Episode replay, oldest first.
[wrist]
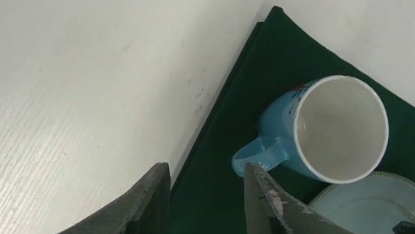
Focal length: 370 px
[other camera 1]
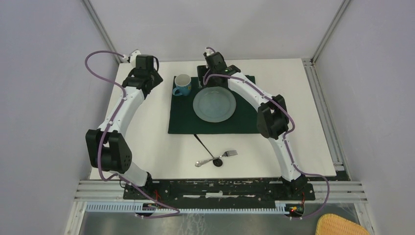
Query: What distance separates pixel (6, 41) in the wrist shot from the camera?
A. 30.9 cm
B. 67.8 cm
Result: A.
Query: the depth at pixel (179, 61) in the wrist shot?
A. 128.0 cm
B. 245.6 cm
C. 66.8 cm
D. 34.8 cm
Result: D.
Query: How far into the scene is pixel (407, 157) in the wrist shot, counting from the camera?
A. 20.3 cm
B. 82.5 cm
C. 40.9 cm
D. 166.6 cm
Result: C.
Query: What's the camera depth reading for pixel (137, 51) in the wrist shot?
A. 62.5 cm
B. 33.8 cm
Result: B.
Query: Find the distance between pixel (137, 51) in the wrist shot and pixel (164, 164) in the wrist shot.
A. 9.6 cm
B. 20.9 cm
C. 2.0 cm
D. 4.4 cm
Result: B.
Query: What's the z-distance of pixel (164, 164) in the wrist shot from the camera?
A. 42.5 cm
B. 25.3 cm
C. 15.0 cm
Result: C.
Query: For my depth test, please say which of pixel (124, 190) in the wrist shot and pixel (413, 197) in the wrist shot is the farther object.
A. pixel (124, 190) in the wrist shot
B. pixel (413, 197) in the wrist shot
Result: B.
